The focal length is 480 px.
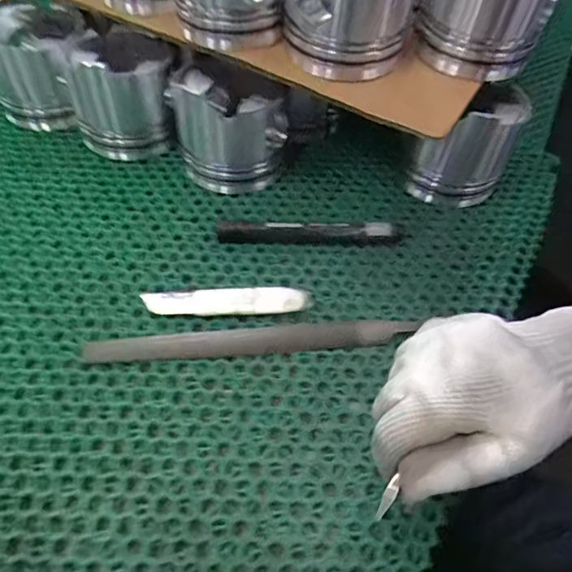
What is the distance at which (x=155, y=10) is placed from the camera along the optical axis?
1.357 feet

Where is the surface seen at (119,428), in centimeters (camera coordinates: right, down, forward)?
(-9.7, 8.4, 28.4)

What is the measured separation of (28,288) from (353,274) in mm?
236

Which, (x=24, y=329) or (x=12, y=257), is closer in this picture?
(x=24, y=329)

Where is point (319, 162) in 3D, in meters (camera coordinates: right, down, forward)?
(0.031, -0.113, 0.446)

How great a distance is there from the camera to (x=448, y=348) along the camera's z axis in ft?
0.783

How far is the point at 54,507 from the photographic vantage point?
0.256m

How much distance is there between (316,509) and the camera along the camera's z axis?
265mm

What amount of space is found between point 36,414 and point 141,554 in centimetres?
10.4

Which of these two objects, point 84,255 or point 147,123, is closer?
point 84,255

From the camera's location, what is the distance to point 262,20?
365 mm

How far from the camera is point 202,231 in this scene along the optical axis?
38.5cm

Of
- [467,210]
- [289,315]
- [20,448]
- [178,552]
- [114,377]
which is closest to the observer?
[178,552]

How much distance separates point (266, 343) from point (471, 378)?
0.468 feet

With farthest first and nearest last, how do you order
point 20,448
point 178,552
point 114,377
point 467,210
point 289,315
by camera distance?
point 467,210
point 289,315
point 114,377
point 20,448
point 178,552

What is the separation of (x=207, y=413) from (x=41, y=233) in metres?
0.200

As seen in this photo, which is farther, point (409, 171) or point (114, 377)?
point (409, 171)

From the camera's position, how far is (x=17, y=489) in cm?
26.0

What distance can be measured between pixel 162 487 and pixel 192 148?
0.838ft

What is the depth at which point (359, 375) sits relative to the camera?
12.52 inches

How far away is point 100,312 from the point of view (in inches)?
13.13

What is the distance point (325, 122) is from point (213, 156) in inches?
5.15

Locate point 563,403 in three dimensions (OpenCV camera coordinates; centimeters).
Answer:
(12.8, 5.4, 22.4)
